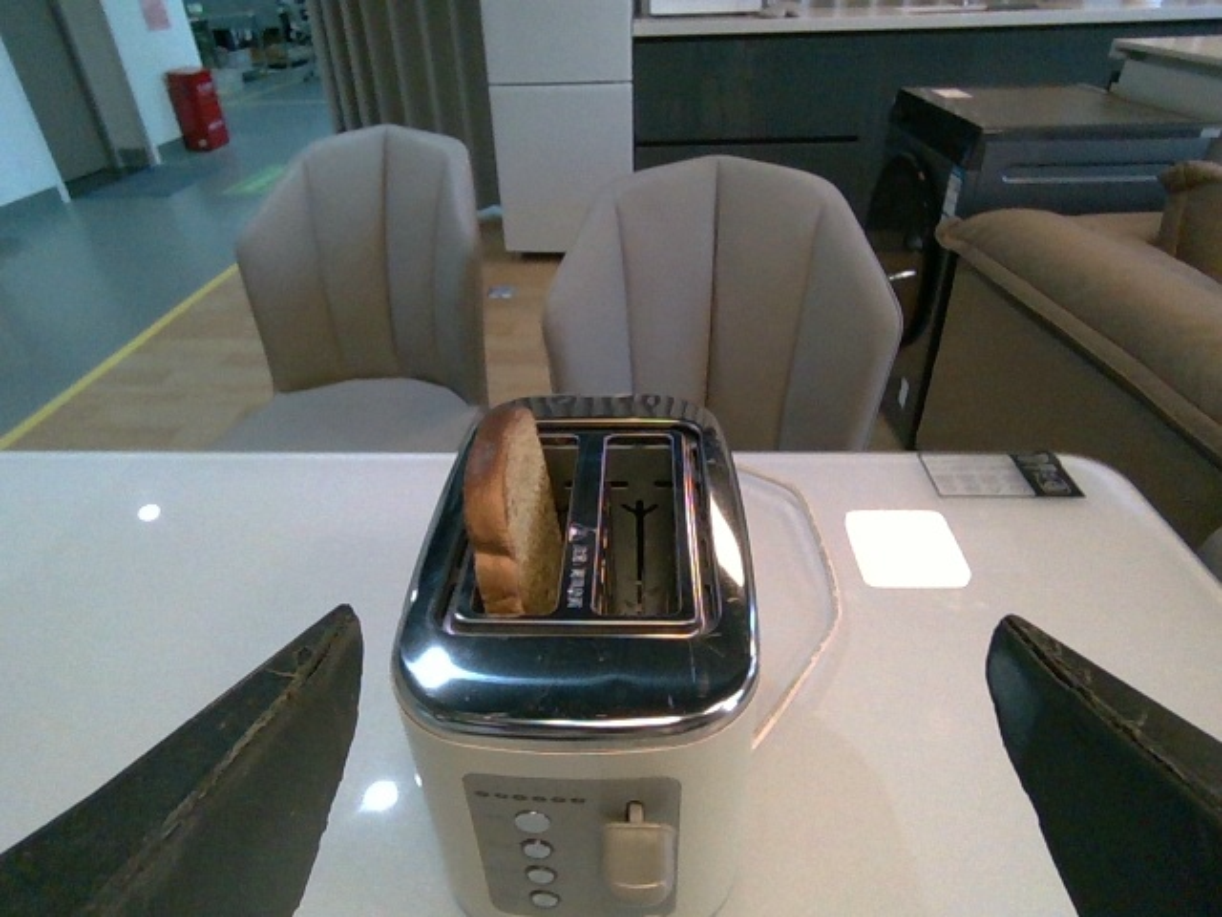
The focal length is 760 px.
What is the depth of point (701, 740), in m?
0.28
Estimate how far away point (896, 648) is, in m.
0.55
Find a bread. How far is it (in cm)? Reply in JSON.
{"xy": [506, 488], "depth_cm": 33.1}
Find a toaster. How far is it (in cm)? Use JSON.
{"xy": [579, 734], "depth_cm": 27.1}
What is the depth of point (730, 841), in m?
0.34
